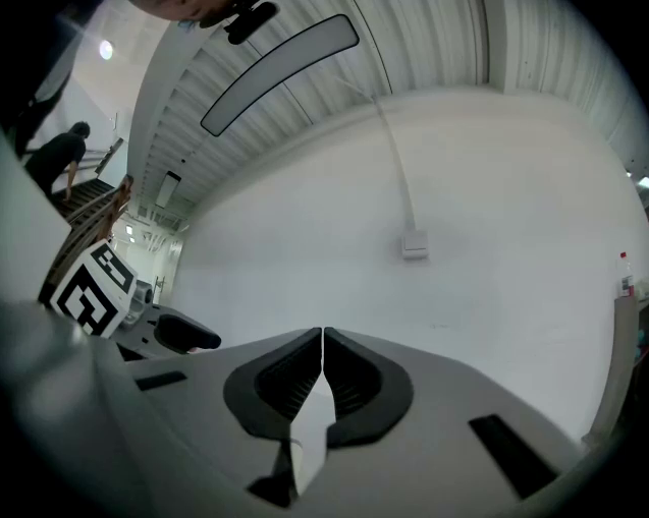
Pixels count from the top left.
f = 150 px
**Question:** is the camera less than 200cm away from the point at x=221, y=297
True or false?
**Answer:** True

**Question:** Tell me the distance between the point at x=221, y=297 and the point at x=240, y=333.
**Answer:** ~33.6cm

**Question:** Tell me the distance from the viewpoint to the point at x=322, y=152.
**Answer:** ~83.5cm

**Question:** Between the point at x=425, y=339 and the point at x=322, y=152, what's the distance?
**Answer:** ~105.3cm

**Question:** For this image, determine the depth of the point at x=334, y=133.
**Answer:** ~84.3cm

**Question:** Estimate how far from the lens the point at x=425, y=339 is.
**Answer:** ~37.6cm

